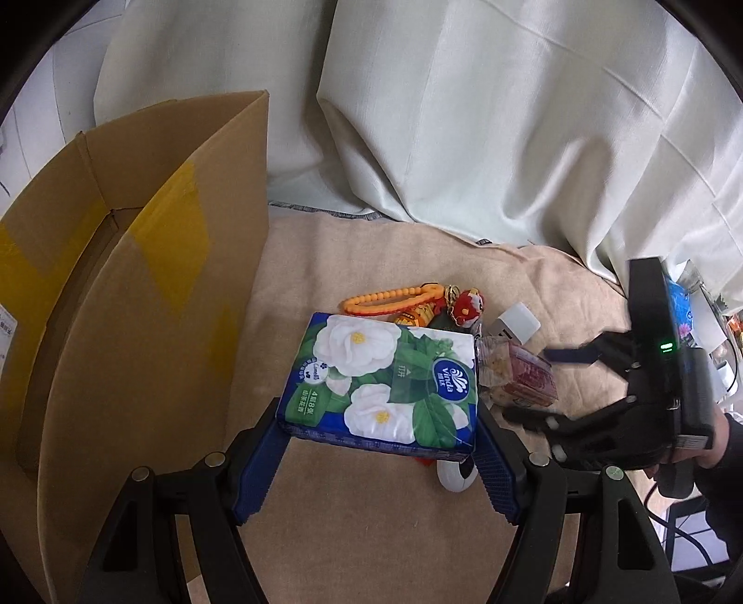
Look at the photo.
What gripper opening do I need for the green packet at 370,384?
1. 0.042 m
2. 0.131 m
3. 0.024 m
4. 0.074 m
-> 4
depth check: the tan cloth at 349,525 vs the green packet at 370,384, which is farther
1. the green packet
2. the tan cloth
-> 2
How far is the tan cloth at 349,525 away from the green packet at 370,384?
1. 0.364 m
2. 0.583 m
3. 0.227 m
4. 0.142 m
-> 4
